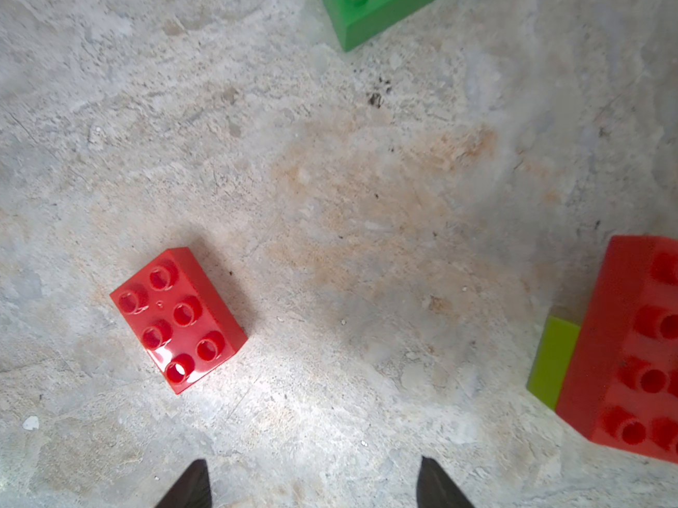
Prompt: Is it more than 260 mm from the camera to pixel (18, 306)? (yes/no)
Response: no

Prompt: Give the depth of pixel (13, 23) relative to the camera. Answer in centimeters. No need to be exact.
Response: ~15 cm

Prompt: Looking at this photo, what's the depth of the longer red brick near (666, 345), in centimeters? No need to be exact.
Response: ~11 cm

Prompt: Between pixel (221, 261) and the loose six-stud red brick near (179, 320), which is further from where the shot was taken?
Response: pixel (221, 261)

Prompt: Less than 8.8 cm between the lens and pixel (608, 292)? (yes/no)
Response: no

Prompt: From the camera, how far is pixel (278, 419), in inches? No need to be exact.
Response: ~6 in

